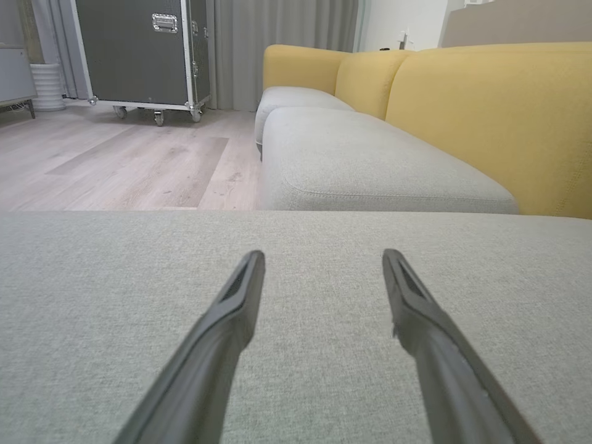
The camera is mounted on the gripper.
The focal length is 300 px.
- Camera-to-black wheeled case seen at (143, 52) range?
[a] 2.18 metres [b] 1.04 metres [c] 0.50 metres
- a
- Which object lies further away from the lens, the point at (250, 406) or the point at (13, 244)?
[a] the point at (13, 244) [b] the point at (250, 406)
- a
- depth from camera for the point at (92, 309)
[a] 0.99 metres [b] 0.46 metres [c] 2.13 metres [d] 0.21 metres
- d
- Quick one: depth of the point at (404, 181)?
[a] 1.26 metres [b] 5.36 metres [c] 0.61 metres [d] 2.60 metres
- c
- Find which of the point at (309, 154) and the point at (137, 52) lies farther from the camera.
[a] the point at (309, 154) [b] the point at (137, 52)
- b
